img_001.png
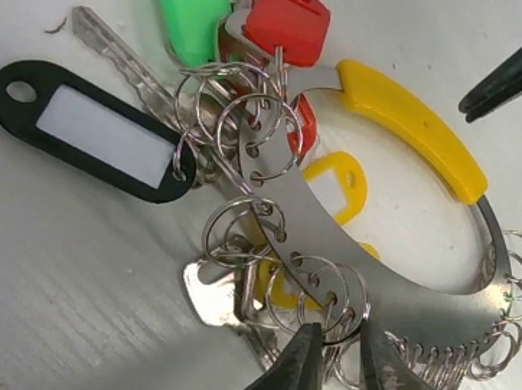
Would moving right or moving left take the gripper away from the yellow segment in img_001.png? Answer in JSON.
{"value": "left"}
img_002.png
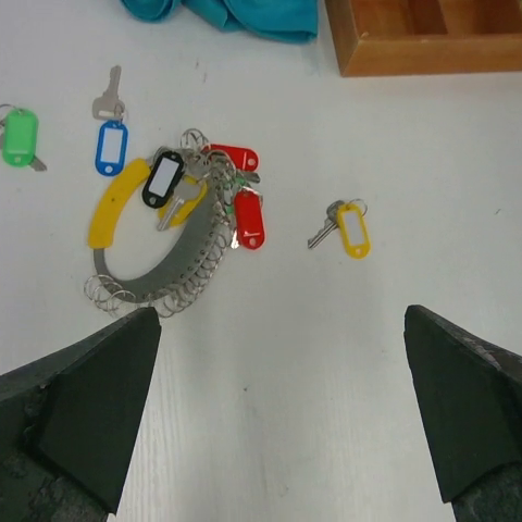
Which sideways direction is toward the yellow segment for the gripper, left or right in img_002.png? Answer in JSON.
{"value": "left"}
